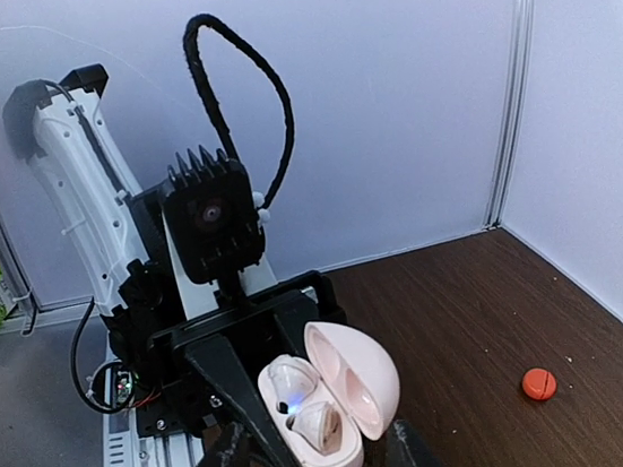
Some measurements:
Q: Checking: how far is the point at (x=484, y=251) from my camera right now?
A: Its depth is about 73.1 cm.
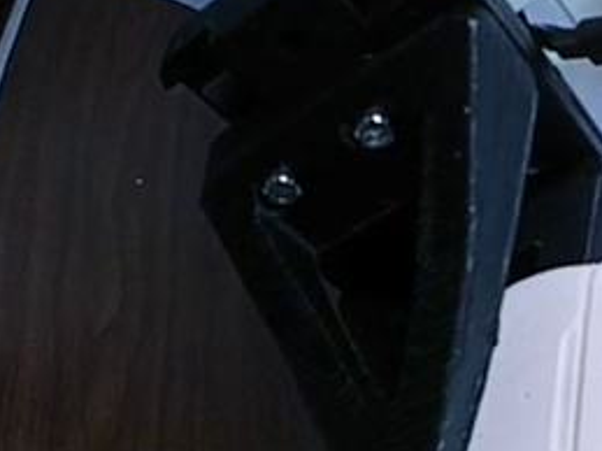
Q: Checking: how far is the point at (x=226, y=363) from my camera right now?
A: Its depth is about 44.9 cm.
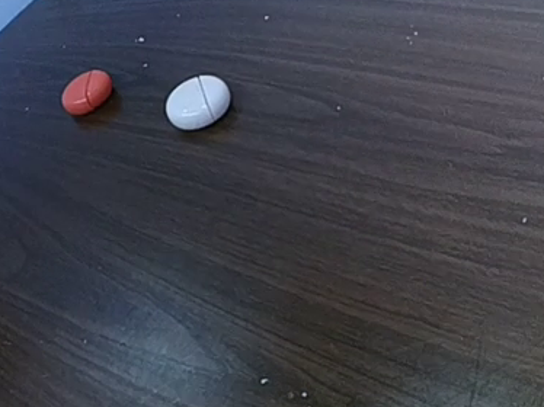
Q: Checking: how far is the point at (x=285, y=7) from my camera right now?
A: Its depth is about 43.7 cm.
